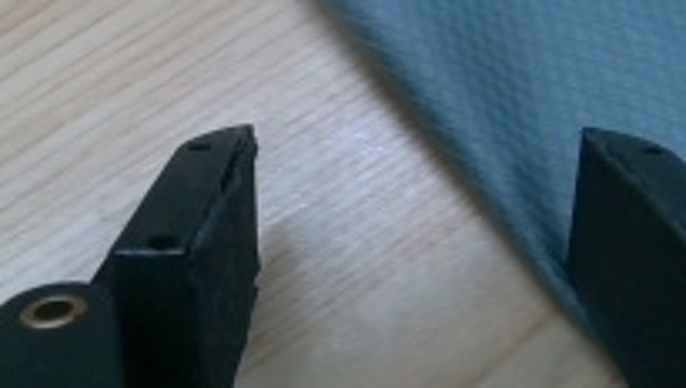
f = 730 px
Input: camera to pixel (580,55) distance pls
Options: 7.0 cm | 4.0 cm | 21.7 cm | 12.4 cm
Output: 12.4 cm
Input: Range to pixel (152,88)?
Options: 97.0 cm | 24.9 cm | 12.6 cm | 49.1 cm
Output: 12.6 cm
Input: is the camera less than 8 cm away from pixel (503,269)
Options: Yes | No
Output: No
